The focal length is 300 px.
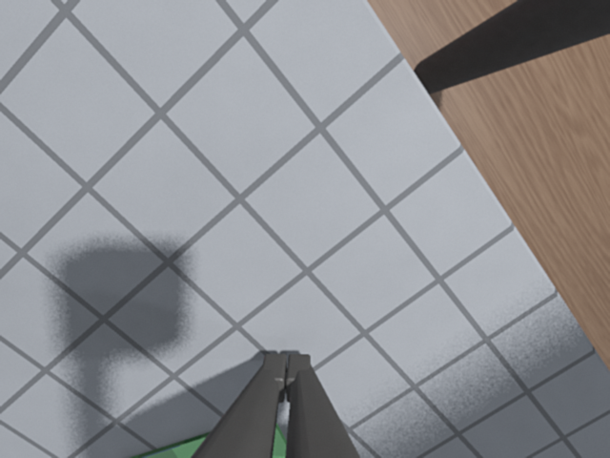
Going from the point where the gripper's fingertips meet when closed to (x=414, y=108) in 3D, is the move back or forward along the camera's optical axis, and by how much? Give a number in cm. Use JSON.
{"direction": "back", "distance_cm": 2.1}

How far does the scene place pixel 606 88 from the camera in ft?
2.69

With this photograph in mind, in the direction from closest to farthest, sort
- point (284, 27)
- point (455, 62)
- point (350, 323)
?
1. point (284, 27)
2. point (350, 323)
3. point (455, 62)

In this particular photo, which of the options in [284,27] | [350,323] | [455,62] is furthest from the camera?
[455,62]

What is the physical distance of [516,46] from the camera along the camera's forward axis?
43.7 cm

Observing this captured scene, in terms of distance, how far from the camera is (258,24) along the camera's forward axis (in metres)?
0.10

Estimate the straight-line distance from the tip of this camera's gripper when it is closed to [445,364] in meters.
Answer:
0.08

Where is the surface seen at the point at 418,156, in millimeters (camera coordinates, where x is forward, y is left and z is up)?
(115, -44, 28)

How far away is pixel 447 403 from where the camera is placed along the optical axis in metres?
0.15

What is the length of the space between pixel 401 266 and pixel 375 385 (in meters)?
0.06

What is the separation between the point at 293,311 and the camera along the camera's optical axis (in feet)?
0.44

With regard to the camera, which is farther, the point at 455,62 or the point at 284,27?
the point at 455,62

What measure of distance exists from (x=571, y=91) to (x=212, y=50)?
1.09 m

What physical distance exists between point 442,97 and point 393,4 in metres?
0.27

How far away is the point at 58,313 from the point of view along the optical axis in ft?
0.42

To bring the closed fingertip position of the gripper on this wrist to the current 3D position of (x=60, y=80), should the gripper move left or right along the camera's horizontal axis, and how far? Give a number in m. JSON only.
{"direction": "left", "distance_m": 0.078}

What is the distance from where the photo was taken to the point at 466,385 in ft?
0.48

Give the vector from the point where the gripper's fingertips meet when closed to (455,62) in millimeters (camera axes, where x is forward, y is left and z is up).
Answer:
(456, -304, 388)

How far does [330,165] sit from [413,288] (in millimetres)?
65

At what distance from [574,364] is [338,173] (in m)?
0.15

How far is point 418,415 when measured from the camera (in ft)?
0.50

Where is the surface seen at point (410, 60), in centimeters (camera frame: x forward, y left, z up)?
(78.6, -27.8, 44.4)

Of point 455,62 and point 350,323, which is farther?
point 455,62

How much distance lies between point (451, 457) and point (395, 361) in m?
0.07

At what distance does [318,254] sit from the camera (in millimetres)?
125

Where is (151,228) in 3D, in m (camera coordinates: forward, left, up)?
(0.120, 0.062, 0.000)

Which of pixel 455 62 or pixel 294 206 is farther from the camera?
pixel 455 62
